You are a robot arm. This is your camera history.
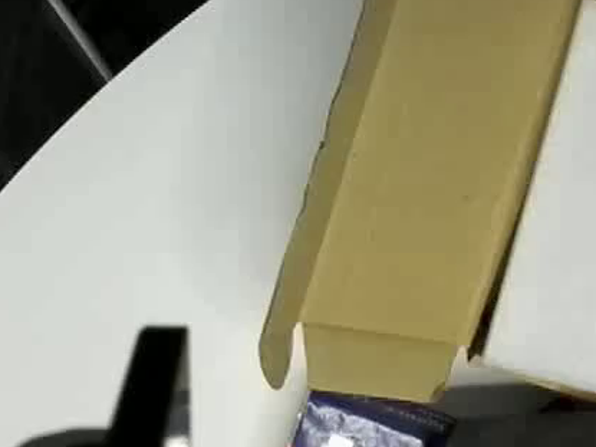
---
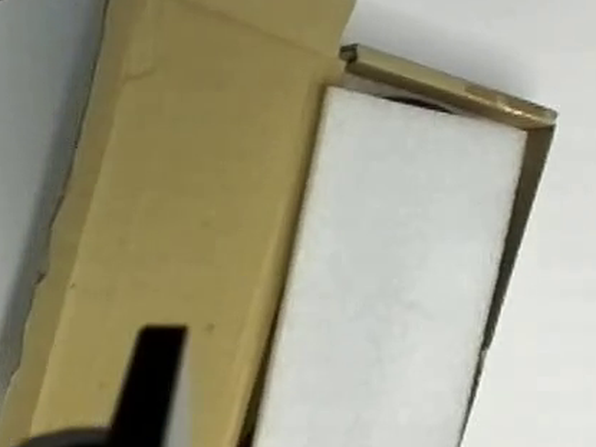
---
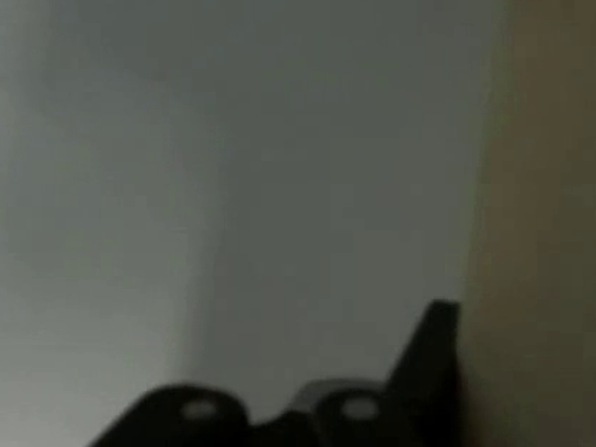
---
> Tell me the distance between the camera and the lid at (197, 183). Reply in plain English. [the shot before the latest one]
I'd say 49.3 centimetres.
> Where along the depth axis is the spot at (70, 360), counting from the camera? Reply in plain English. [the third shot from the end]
Looks like 77.9 centimetres.
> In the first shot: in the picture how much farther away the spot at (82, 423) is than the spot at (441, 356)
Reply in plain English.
Looks like 13.2 centimetres.
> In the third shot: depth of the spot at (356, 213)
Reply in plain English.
It's roughly 27.8 centimetres from the lens.
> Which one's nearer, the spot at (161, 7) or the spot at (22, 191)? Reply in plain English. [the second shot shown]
The spot at (161, 7) is closer to the camera.
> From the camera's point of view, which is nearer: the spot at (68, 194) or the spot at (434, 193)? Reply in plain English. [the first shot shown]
The closer one is the spot at (434, 193).
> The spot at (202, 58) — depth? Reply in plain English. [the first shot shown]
The spot at (202, 58) sits about 71.6 centimetres away.
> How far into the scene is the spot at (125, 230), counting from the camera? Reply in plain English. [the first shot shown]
Depth: 75.1 centimetres.
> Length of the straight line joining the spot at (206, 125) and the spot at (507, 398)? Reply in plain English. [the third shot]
Roughly 14.7 centimetres in a straight line.
